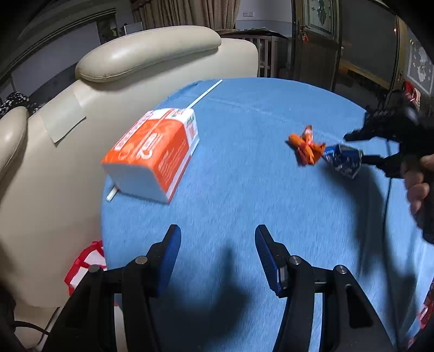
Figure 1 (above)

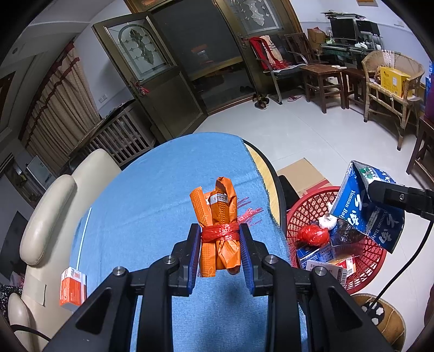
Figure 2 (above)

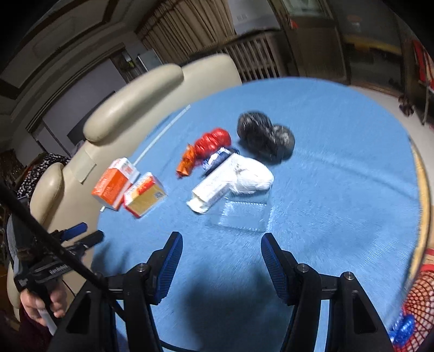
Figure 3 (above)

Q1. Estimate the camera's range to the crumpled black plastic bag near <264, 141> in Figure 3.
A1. 0.241m

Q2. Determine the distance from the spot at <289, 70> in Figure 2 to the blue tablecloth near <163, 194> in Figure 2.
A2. 2.039m

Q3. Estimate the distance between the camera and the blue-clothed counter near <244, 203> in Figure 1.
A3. 0.208m

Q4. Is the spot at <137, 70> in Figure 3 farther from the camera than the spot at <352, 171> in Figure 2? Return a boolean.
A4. true

